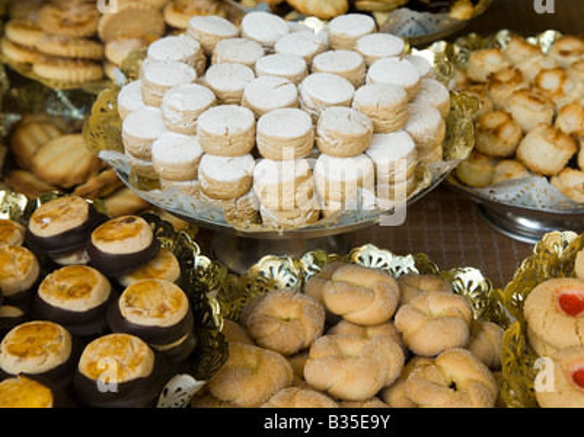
Figure out whether the chocolate-dipped pastry at 120,373 or the display tray at 217,219 is nearer the camera.
the chocolate-dipped pastry
Camera distance of the shortbread cookie at 66,160? (in cm)
112.4 cm
For the point at 210,308 and the point at 315,60, whose distance to the camera is larger?
the point at 315,60
What distance is the point at 274,109 from the camera at? (in cm)
88.7 cm
For this image, determine the depth of the point at 270,219. (in cm)
87.1 cm
